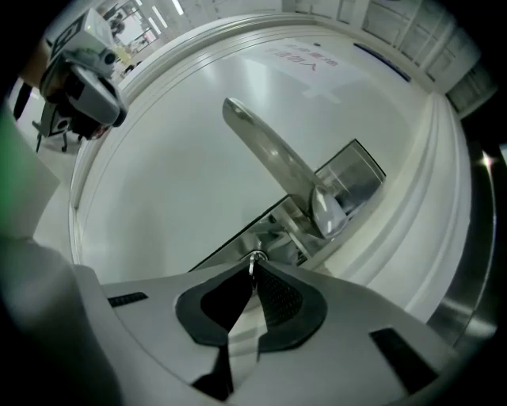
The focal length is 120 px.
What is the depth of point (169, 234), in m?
0.155
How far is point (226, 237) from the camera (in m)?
0.143
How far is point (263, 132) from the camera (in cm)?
7.7
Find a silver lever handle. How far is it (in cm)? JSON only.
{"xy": [318, 203], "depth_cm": 6.7}
